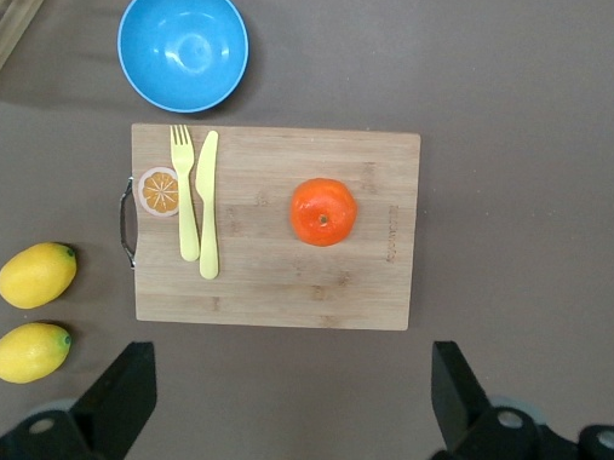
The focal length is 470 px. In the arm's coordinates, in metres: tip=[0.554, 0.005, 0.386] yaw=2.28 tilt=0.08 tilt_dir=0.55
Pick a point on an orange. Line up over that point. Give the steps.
Orange: pixel (325, 208)
Where the gripper would land: (320, 171)
Gap right in the picture ≈ 0.006 m
Gap up in the picture ≈ -0.029 m
Picture right, in the arm's axes = (cos(yaw), sin(yaw)) = (cos(2.28), sin(2.28)) = (-0.651, 0.759)
Picture up, in the arm's axes = (-sin(yaw), cos(yaw)) = (-0.759, -0.651)
Move = gap right * picture right + gap up * picture up = 0.006 * (-0.651, 0.759) + (-0.029) * (-0.759, -0.651) = (0.018, 0.023) m
New position = tip + move = (0.554, 0.005) + (0.018, 0.023) = (0.572, 0.028) m
Length of the move = sqrt(0.018^2 + 0.023^2) = 0.029 m
Lined up before moving (within 0.02 m)? 0.029 >= 0.02, so no
